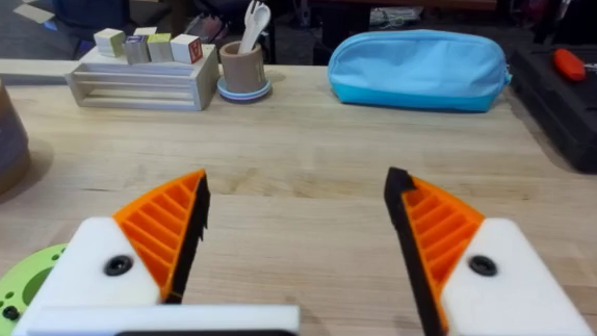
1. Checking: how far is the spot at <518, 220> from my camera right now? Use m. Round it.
~0.38 m
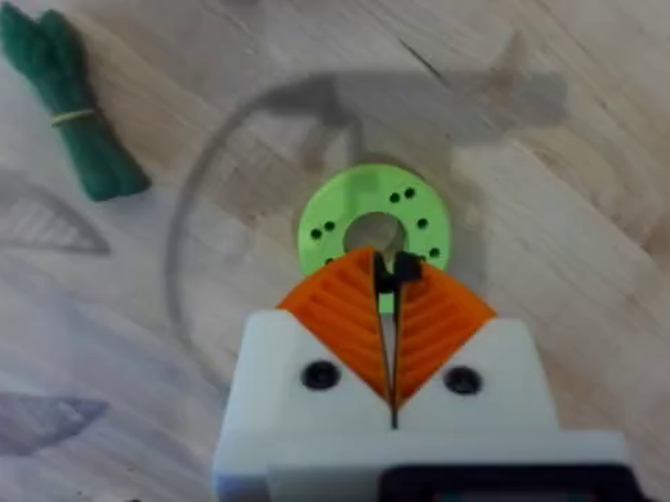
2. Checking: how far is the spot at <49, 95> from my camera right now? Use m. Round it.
~0.26 m
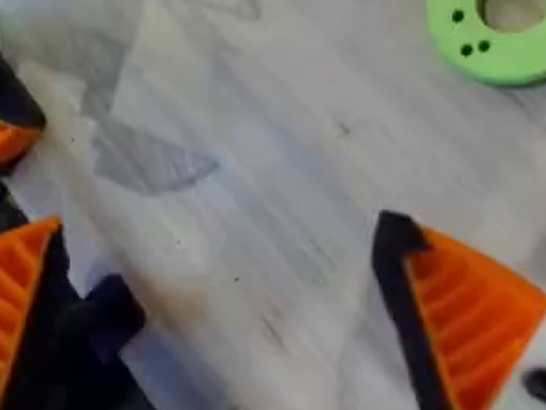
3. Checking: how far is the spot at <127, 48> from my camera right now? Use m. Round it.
~0.49 m
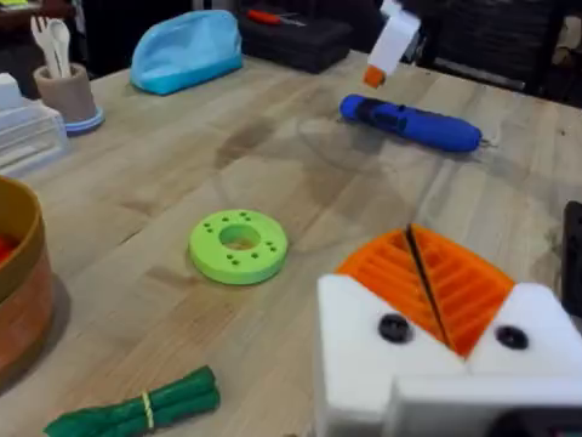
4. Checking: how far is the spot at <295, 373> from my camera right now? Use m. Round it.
~0.32 m
